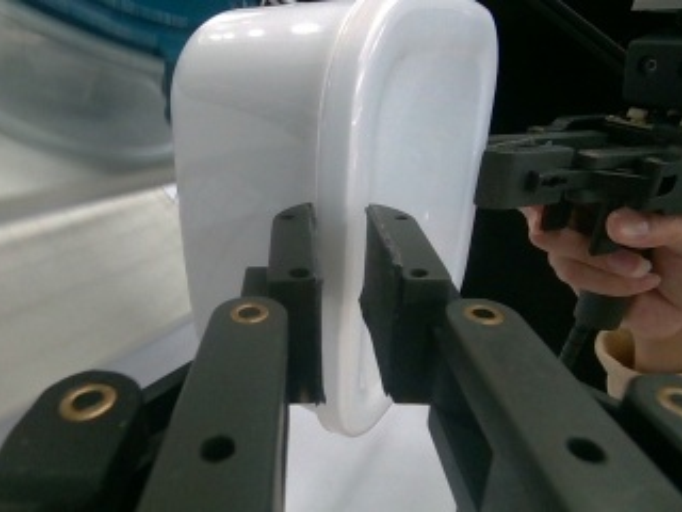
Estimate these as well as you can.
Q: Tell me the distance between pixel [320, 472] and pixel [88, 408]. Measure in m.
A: about 0.369 metres
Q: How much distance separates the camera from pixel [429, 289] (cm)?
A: about 8.4 centimetres
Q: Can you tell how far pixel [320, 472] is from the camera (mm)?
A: about 387 millimetres
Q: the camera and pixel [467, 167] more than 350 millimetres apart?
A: no
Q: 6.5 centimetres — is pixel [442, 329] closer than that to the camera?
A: no
